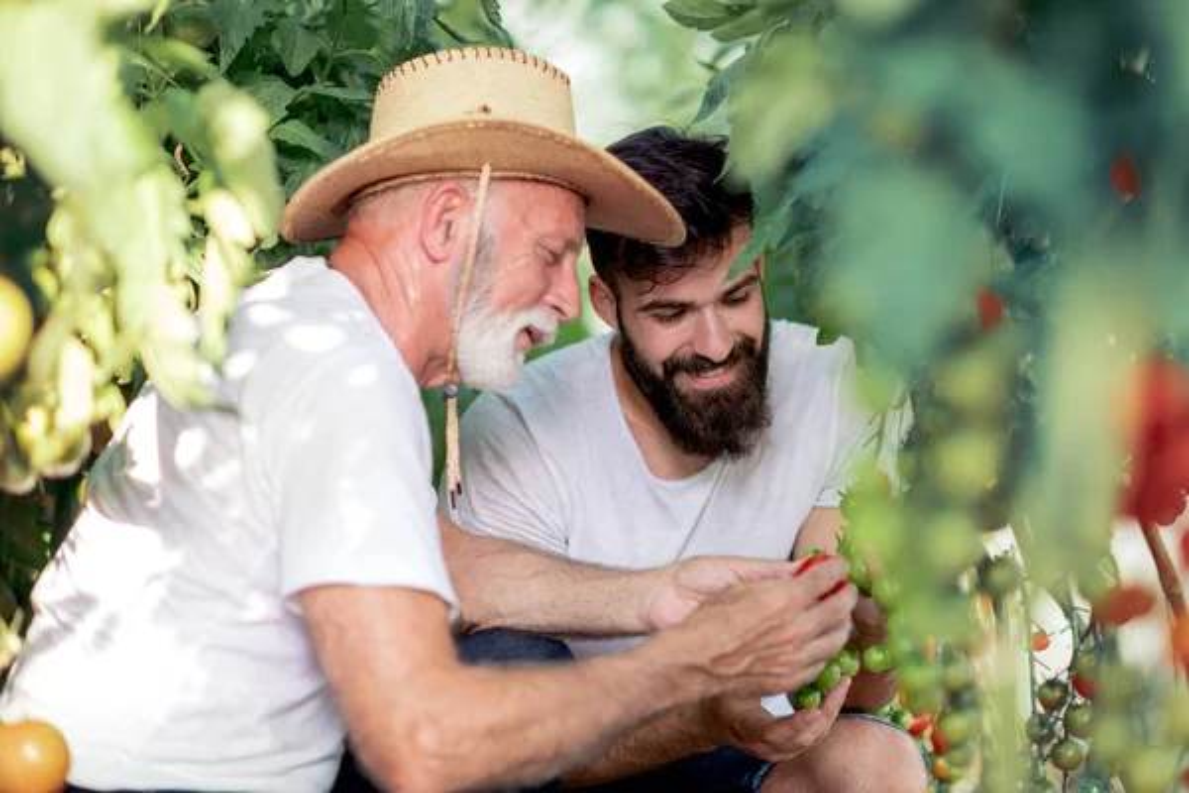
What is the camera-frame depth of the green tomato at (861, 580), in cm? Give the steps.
Edge pixels: (855, 559), (866, 596)
Real span across the view ≈ 2.6 cm
Apparent span = √((866 - 855)² + (596 - 559)²) = 39 px
Focal length ≈ 2840 px
Depth = focal length × real span / apparent span = 2840 × 2.6 / 39 = 189.3 cm
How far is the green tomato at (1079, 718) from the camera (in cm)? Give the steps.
Edge pixels: (1083, 702), (1083, 739)
Real span across the view ≈ 2.1 cm
Apparent span = 739 - 702 = 37 px
Depth = focal length × real span / apparent span = 2840 × 2.1 / 37 = 161.2 cm
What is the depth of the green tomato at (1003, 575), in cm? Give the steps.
Edge pixels: (996, 556), (996, 600)
Real span across the view ≈ 2.4 cm
Apparent span = 600 - 556 = 44 px
Depth = focal length × real span / apparent span = 2840 × 2.4 / 44 = 154.9 cm
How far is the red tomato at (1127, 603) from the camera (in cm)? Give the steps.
Edge pixels: (1095, 617), (1152, 592)
Real span across the view ≈ 3.2 cm
Apparent span = √((1152 - 1095)² + (617 - 592)²) = 62 px
Depth = focal length × real span / apparent span = 2840 × 3.2 / 62 = 146.6 cm
